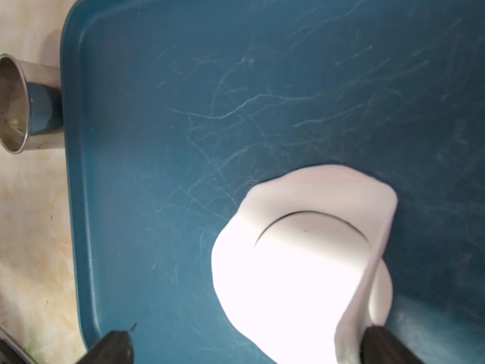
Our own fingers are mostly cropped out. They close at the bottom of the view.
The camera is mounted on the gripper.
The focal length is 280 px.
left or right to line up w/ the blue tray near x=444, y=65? right
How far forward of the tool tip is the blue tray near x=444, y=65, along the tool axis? 1.8 in
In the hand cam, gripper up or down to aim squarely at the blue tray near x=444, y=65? up
